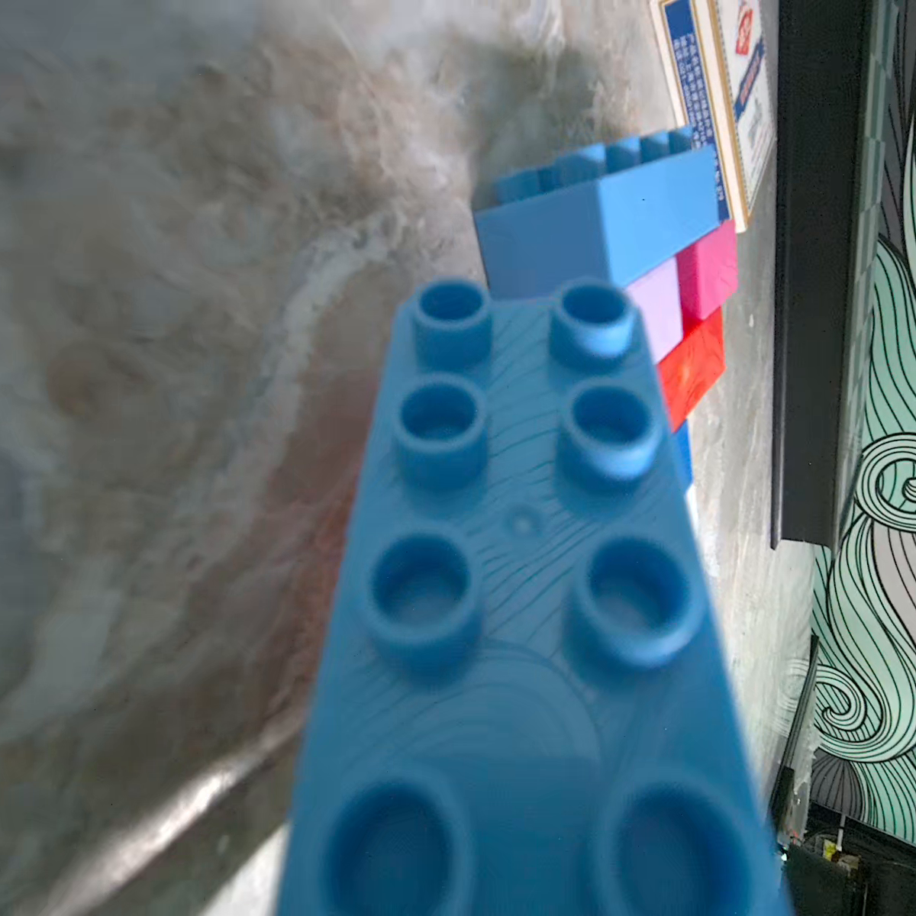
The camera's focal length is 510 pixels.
Input: How far is it from the fingertips to the pink brick at column 707, row 262?
1: 12.5 cm
2: 6.2 cm
Output: 1: 12.5 cm
Input: Tell me how much farther the gripper must advance to line up with the red lego brick at column 692, row 367.
1: 7.4 cm
2: 15.8 cm
3: 71.8 cm
4: 33.7 cm
Output: 1: 7.4 cm
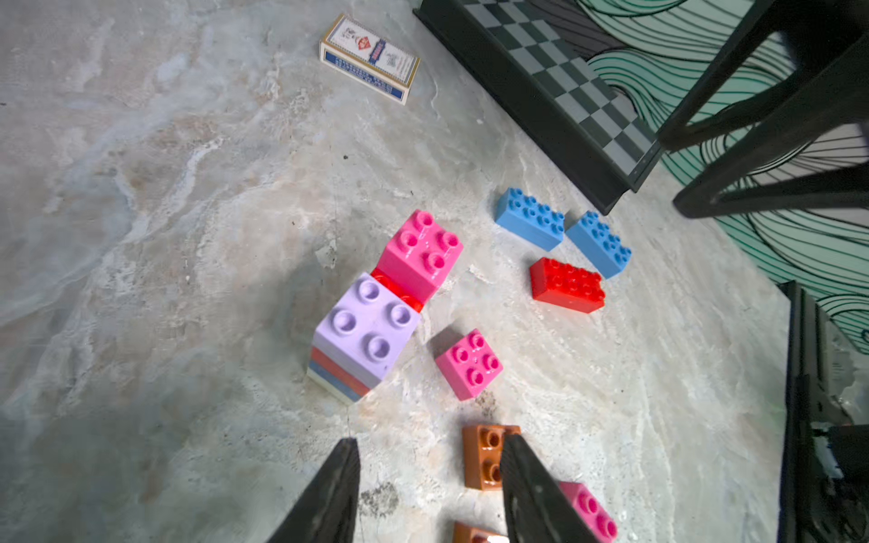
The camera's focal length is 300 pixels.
Input: How far is it from the fingertips to the blue brick at column 523, row 216?
1: 48.1 cm
2: 22.9 cm
Output: 2: 22.9 cm
Input: Tell me how much farther the gripper must advance to line up with the lilac brick at column 363, row 332.
1: 6.5 cm
2: 3.5 cm
Output: 2: 3.5 cm
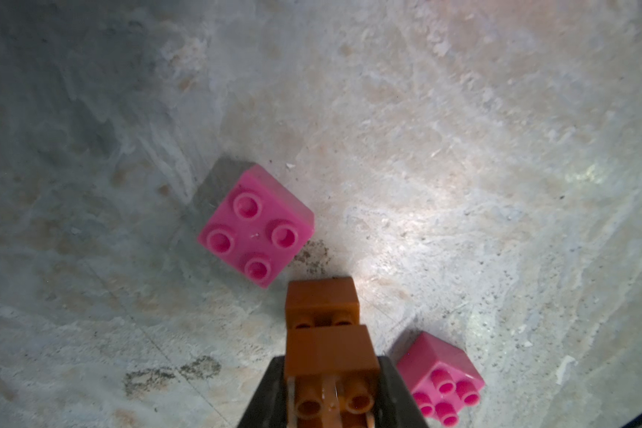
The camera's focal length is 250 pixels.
Input: How far is it from the fingertips to the orange lego brick at column 322, row 301?
1: 2.3 cm
2: 0.5 cm
3: 1.1 cm
Output: 1: 2.3 cm
Input: Tell me how much farther the gripper must advance to line up with the pink square brick at column 258, row 230. Report lengths in cm.
Output: 1.8 cm
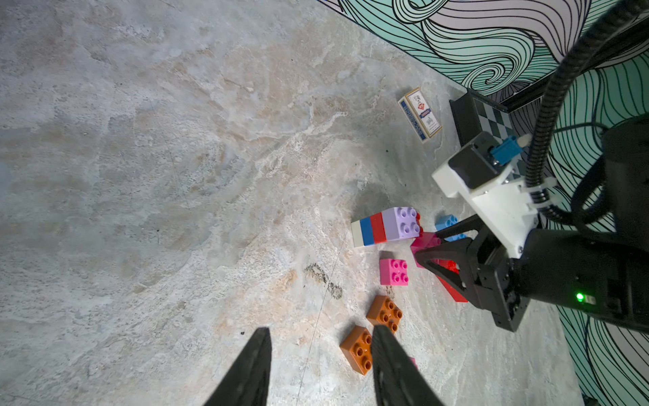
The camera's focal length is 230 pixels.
Input: How far is it from the fingertips to the orange brick at column 384, row 313?
1: 33.9 cm
2: 20.6 cm
Output: 2: 20.6 cm
Input: Tell me how much farther the gripper must advance to line up with the lilac brick at column 400, row 217.
1: 31.9 cm
2: 15.3 cm
Output: 2: 15.3 cm
